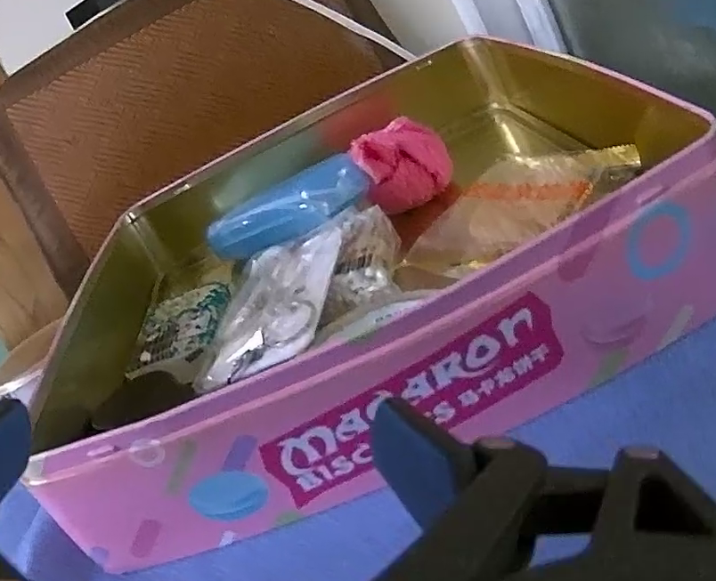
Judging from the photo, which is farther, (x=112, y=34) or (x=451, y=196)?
(x=112, y=34)

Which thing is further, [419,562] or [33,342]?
[33,342]

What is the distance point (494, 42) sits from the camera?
17.13 inches

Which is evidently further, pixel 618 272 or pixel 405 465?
pixel 618 272

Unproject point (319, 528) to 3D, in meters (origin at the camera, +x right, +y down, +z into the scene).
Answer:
(-0.011, 0.089, 0.238)

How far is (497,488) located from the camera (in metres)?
0.09

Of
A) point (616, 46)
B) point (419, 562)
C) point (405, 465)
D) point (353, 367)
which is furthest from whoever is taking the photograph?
point (616, 46)

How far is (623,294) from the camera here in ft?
0.72

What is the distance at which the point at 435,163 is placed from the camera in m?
0.42

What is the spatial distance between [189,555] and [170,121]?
40.6 cm

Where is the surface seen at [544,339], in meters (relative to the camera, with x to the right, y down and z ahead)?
(0.064, 0.017, 0.220)

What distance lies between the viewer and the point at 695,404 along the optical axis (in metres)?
0.21

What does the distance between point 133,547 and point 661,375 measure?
0.702 feet

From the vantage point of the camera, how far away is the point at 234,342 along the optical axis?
12.82 inches

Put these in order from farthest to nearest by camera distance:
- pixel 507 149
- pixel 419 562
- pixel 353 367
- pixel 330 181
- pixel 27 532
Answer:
pixel 507 149, pixel 330 181, pixel 27 532, pixel 353 367, pixel 419 562

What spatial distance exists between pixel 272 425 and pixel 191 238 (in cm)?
32.1

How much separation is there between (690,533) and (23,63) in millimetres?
611

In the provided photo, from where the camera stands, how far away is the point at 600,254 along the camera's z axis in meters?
0.21

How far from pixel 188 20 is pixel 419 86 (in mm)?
214

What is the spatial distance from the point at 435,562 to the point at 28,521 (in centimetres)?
31.4

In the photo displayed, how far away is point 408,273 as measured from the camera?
31.8 cm

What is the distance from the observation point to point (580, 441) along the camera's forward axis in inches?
8.72

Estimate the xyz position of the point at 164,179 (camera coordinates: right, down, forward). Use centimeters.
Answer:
(-16.9, -9.8, 56.0)
